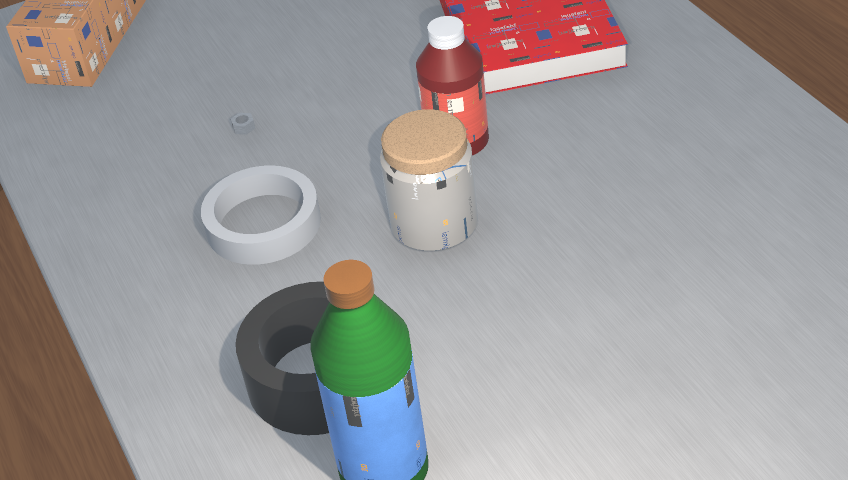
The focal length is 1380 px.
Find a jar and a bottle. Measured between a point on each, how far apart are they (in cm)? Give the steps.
Jar: at (429, 180), depth ≈ 107.5 cm
Bottle: at (454, 78), depth ≈ 115.7 cm
Difference across the image ≈ 9.1 cm
Depth difference = 115.7 - 107.5 = 8.2 cm
Distance = sqrt(difference across the image^2 + depth difference^2) = sqrt(9.1^2 + 8.2^2) = 12.2 cm
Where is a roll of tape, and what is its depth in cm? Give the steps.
Pixel: (270, 240)
Edges: (205, 231), (316, 199)
Span in pixels = sqrt((316 - 205)^2 + (231 - 199)^2) = 116 px
Actual span ≈ 9.6 cm
Depth = focal length * actual span / span in pixels = 1380 * 9.6 / 116 = 114.2 cm
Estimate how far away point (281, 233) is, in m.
1.129
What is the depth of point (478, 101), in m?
1.184
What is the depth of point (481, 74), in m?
1.175
